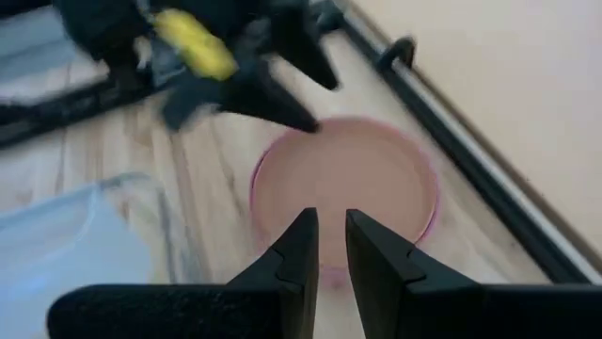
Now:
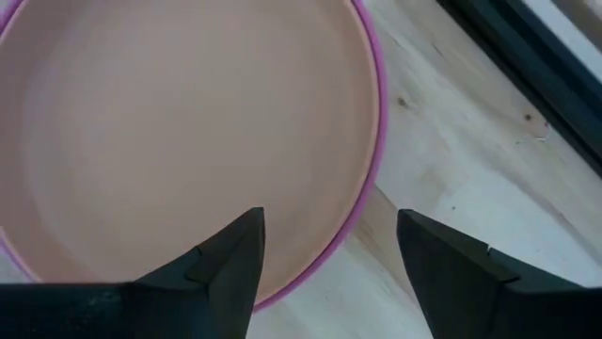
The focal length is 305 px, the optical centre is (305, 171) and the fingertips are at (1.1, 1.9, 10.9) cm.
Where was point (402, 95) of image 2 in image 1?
[446, 220]
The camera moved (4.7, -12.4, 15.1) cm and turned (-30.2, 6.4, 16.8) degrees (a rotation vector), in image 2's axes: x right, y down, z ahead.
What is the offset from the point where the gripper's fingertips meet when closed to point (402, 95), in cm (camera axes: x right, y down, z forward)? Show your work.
In image 1: (446, 220)
Lens distortion: small
Without the rotation = (446, 220) rotated by (30.2, -6.4, -16.8) degrees = (401, 16)
Parallax in y = 16 − 95 = -79 px
Pixels from centre = 16 − 171 = -155 px
Depth = (focal length × move down − pixels from centre × move ahead) / parallax = (305 × (-12.4) − (-155) × 15.1) / (-79) = (-3782 − (-2340.5)) / (-79) = -1441.5 / (-79) = 18.2 cm
Right of the camera = (x − centre x) × depth / focal length = (402 − 305) × 18.2 / 305 = 5.8 cm
Down from the camera = (y − centre y) × depth / focal length = (95 − 171) × 18.2 / 305 = -4.5 cm
From the fingertips = (right, down, depth) − fingertips = (5.8, -4.5, 18.2) − (1.1, 1.9, 10.9) = (4.7, -6.4, 7.3) cm
Would the fingertips close on that exact spot? no
